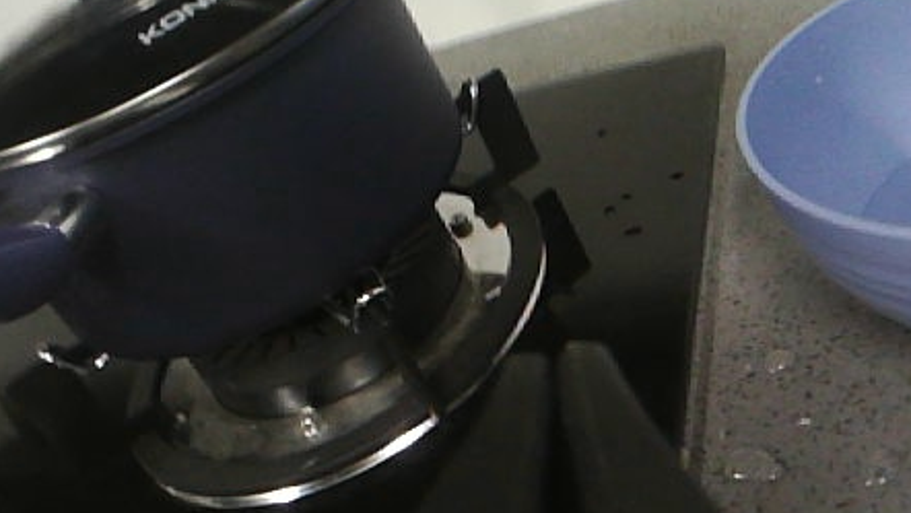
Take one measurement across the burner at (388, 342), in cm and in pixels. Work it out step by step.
Actual size ~ 16.3 cm
Edges: (155, 480), (543, 251)
Apparent size = sqrt((543 - 155)**2 + (480 - 251)**2) = 451 px
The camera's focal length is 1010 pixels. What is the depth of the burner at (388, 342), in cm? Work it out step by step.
Depth = focal length * actual size / apparent size = 1010 * 16.3 / 451 = 36.5 cm
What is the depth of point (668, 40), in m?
0.533
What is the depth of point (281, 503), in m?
0.342
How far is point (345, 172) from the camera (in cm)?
31.3
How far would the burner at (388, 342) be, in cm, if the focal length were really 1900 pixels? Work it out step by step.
Depth = focal length * actual size / apparent size = 1900 * 16.3 / 451 = 68.7 cm
